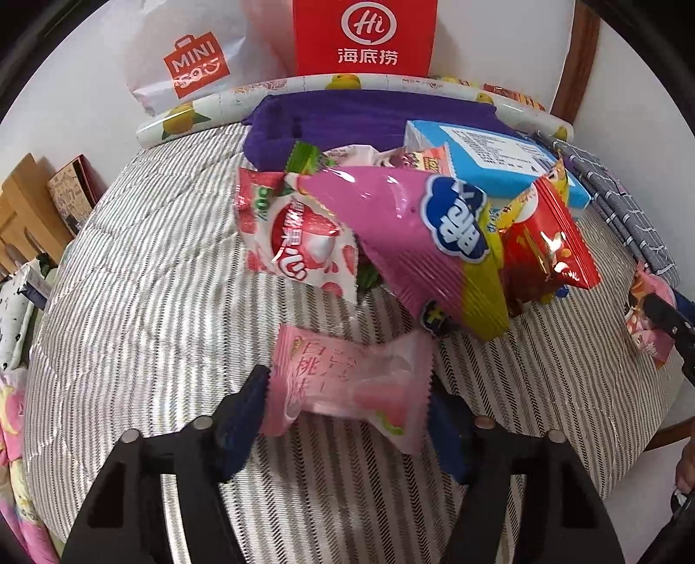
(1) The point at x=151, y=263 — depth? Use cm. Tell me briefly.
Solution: The camera depth at the point at x=151, y=263 is 16.4 cm.
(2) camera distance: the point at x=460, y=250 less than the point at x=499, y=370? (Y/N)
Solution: Y.
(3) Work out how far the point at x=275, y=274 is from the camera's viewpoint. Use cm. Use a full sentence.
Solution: Seen from the camera, the point at x=275, y=274 lies at a depth of 15.4 cm.
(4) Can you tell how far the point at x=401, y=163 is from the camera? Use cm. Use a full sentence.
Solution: The distance from the camera to the point at x=401, y=163 is 14.2 cm.
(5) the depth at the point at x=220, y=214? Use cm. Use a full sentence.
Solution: The camera is separated from the point at x=220, y=214 by 19.0 cm.
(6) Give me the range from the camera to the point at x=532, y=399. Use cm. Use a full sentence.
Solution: The point at x=532, y=399 lies at roughly 11.4 cm from the camera.
